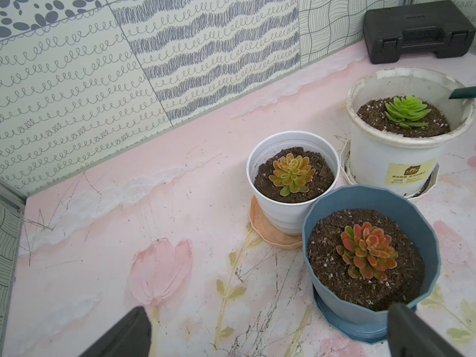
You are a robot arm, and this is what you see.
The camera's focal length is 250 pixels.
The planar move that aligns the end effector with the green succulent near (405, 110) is 202 mm right and 5 mm up.
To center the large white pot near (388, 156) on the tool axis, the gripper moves 169 mm right and 46 mm down.
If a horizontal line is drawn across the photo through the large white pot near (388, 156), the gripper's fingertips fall below it.
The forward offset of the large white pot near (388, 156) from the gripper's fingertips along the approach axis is 264 mm.
